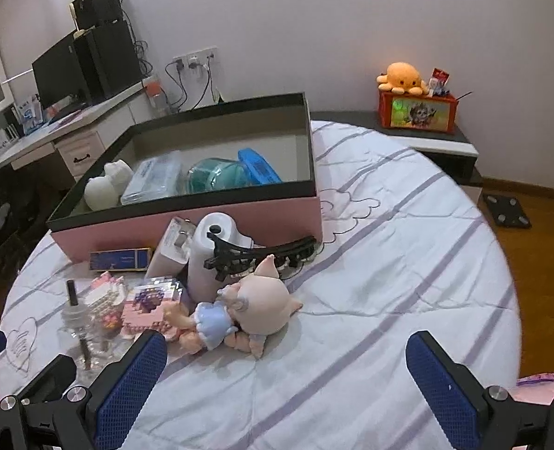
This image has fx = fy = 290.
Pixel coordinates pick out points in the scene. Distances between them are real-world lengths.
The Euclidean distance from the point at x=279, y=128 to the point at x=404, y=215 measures 23 centimeters.
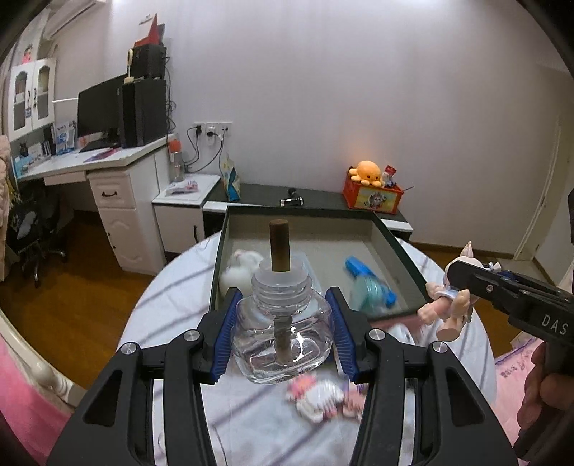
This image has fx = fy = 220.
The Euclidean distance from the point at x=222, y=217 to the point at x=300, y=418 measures 104 centimeters.
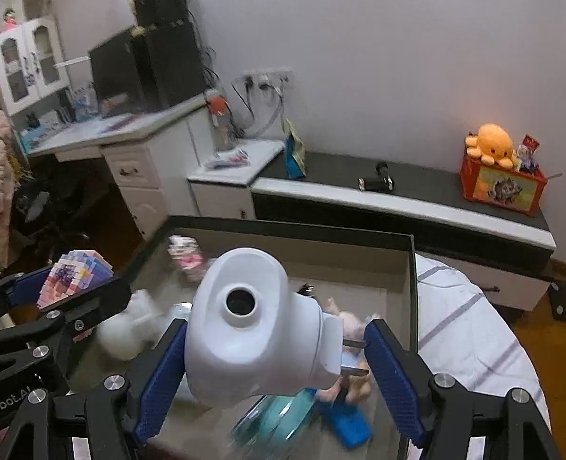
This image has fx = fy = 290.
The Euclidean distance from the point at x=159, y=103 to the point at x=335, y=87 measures 73 centimeters.
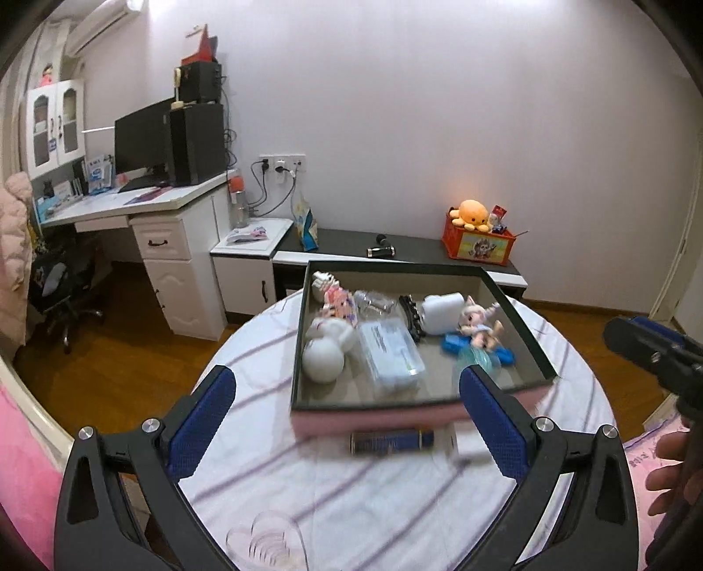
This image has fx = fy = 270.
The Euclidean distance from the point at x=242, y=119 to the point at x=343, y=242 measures 83 centimeters.
